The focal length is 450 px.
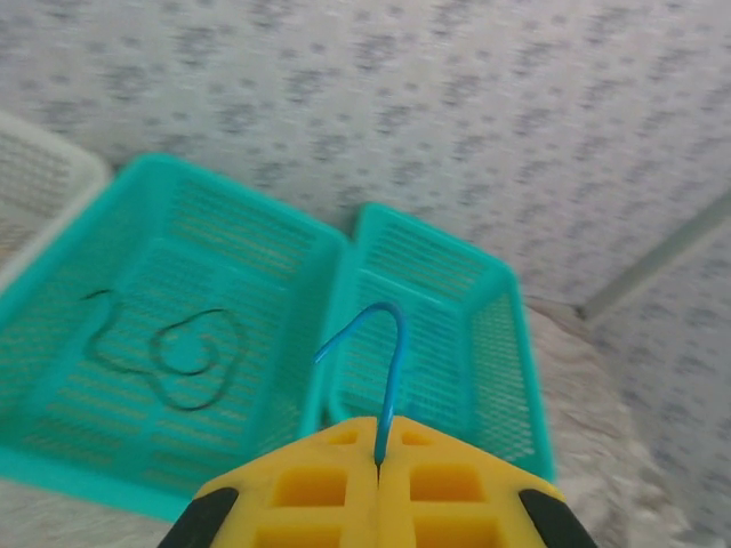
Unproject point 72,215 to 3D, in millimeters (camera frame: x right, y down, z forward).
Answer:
(-273, -54, 405)

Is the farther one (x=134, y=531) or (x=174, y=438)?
(x=174, y=438)

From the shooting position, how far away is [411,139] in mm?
577

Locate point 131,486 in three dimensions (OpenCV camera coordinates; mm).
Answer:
(-158, 140, 293)

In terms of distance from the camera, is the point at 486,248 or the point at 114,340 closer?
the point at 114,340

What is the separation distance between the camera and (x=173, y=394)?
1.459 feet

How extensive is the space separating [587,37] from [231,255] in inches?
19.62

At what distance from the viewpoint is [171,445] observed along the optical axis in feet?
1.362

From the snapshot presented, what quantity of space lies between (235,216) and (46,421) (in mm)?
282

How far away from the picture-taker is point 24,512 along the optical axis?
1.122 ft

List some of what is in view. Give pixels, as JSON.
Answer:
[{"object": "thin blue wire", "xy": [392, 365]}, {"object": "teal plastic mesh basket", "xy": [503, 343]}]

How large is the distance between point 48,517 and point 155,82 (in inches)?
16.32

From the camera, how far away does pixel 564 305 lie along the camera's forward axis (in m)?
0.916

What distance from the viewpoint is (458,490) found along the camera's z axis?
0.235 ft

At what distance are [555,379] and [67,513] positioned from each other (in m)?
0.669

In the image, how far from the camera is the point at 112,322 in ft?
1.520

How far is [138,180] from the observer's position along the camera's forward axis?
480 mm

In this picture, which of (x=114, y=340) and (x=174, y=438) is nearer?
(x=174, y=438)
